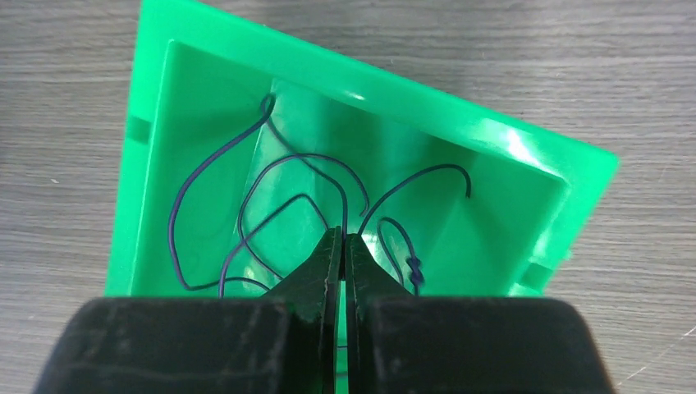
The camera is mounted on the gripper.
**Question:** the depth at the spot at pixel (142, 198)? Use inches. Number only.
**Answer:** 4.0

**Question:** Let me know the depth of the spot at pixel (393, 21). Use inches. Number only.
**Answer:** 6.0

**Question:** Camera distance of the spot at pixel (175, 29)? Use inches. Number only.
**Answer:** 3.4

**Question:** Tell me how far into the scene the spot at pixel (103, 112) sits, measured from the camera. Use inches. Number only.
**Answer:** 7.1

**Question:** Give me the depth of the spot at pixel (396, 305). Use inches. Number only.
**Answer:** 1.3

**Question:** how far is it the spot at pixel (393, 21) to the spot at pixel (142, 198)
Use inches. Number only.
**Answer:** 4.7

